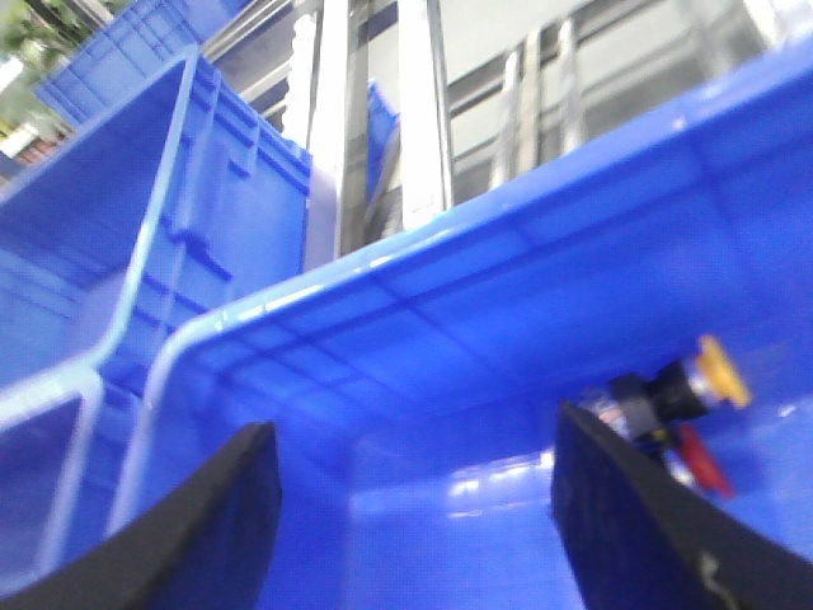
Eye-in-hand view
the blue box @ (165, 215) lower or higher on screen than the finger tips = higher
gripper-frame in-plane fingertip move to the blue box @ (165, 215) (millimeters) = left: 173, down: 35
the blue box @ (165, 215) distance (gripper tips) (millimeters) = 378
